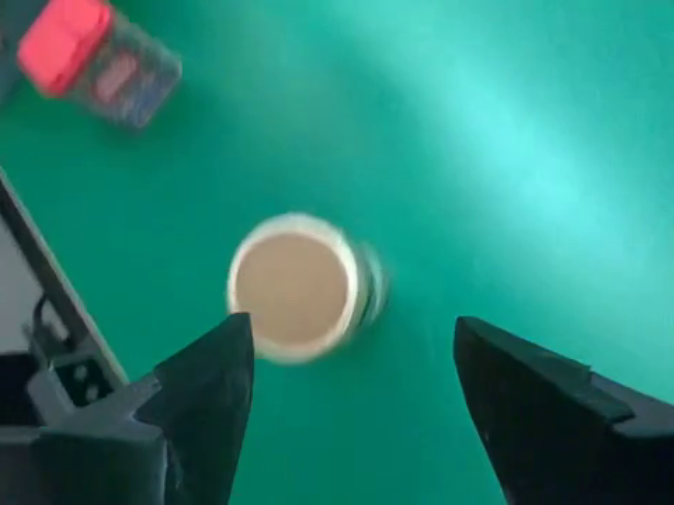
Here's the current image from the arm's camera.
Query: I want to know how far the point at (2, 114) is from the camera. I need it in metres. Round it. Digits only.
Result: 0.39
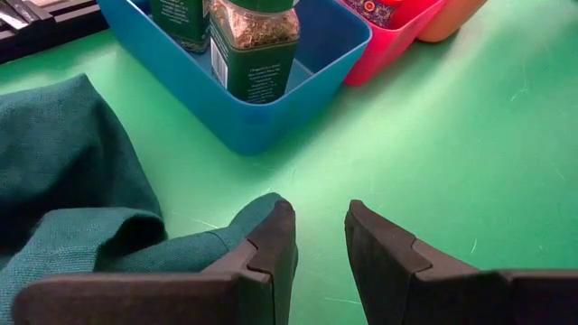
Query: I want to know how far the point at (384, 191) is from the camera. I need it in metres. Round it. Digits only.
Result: 0.23
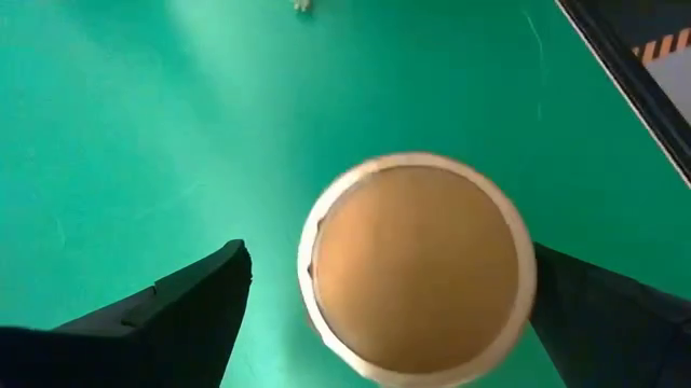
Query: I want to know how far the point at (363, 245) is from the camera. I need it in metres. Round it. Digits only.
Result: 0.09
